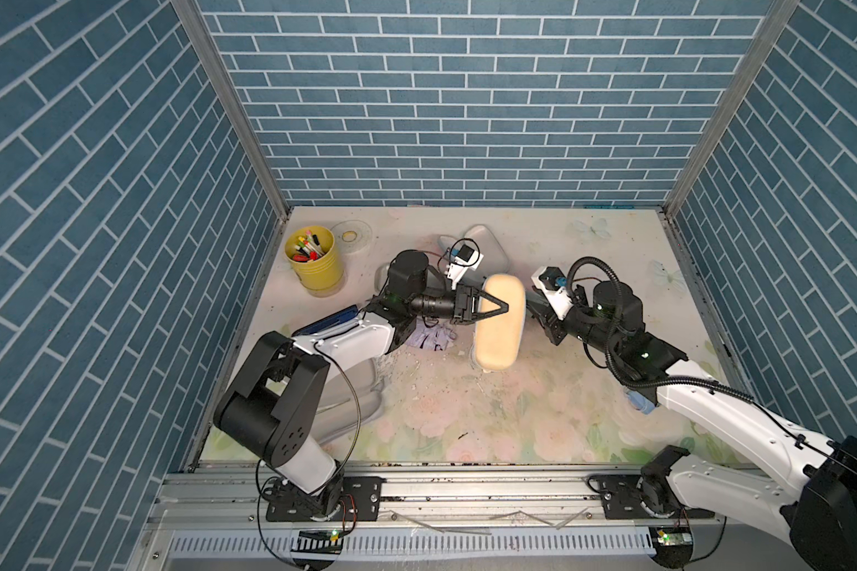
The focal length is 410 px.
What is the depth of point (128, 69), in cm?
69.1
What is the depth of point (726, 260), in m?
1.026
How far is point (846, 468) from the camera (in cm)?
41.9
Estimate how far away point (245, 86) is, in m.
0.971
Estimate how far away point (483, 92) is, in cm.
98.2
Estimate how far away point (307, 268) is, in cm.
92.4
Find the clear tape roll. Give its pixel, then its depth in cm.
(350, 237), 116.8 cm
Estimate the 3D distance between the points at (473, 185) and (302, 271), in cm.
53.7
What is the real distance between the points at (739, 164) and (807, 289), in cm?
34.3
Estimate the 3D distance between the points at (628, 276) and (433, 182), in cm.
60.7
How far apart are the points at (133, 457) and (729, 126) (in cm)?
143.2
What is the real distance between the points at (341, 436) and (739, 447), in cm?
65.5
